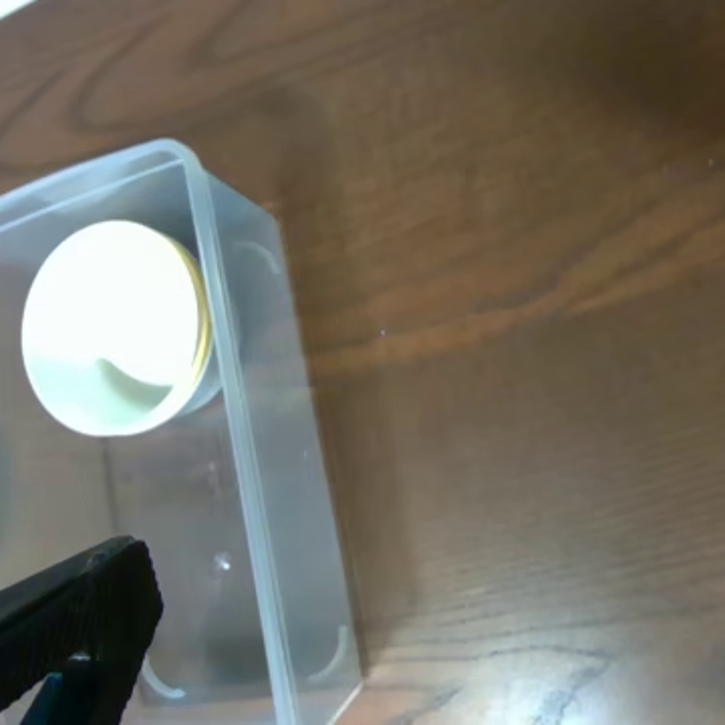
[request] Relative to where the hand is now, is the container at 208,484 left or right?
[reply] It's left for the container at 208,484.
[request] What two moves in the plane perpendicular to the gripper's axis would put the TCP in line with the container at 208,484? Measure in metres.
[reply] The gripper should go 0.16 m to the left and 0.17 m down.
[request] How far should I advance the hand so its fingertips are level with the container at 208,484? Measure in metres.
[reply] 0.27 m from the fingertips.
